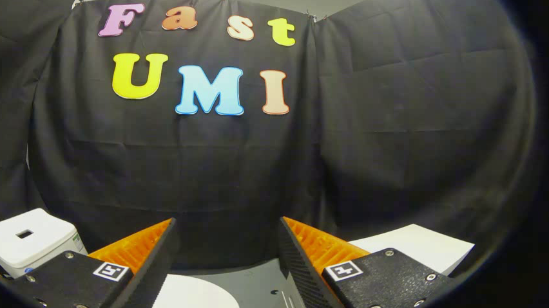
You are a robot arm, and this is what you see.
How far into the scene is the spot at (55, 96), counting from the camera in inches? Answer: 25.0
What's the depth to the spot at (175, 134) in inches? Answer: 38.9
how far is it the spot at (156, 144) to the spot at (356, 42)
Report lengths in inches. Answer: 50.9
